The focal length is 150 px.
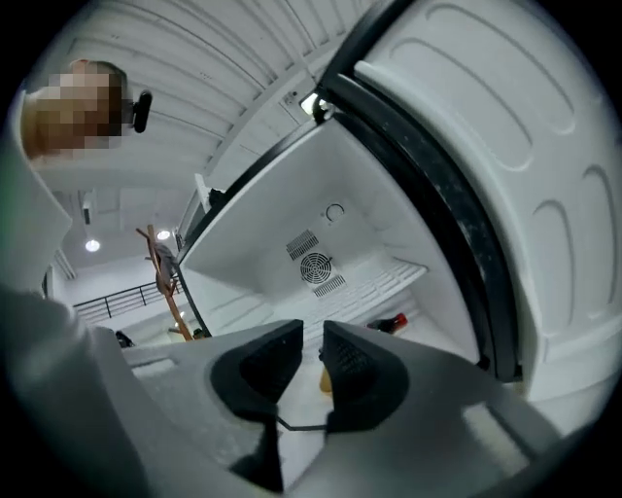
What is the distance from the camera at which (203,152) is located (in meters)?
1.38

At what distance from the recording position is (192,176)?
1.49 m

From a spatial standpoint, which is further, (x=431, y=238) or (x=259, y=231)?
(x=259, y=231)

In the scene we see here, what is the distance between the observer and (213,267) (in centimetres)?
30.3

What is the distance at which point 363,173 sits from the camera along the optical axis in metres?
0.18

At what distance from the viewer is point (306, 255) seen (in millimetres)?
391

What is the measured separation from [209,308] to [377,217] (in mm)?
374

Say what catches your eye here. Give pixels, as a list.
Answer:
- ceiling lamp (91, 245)

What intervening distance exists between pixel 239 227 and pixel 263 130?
2.16 meters

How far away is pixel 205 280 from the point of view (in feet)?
0.91

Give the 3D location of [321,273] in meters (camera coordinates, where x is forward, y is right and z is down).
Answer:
(0.380, 0.024, 0.067)

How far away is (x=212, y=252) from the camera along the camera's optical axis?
269 millimetres

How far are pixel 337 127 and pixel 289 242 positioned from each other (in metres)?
0.30

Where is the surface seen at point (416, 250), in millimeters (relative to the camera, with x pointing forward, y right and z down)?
(177, 143, 3)

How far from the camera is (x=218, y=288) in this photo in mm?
295

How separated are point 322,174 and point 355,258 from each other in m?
0.21

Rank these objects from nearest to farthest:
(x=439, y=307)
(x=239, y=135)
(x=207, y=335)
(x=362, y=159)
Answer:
(x=362, y=159) → (x=439, y=307) → (x=207, y=335) → (x=239, y=135)

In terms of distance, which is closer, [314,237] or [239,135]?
[314,237]
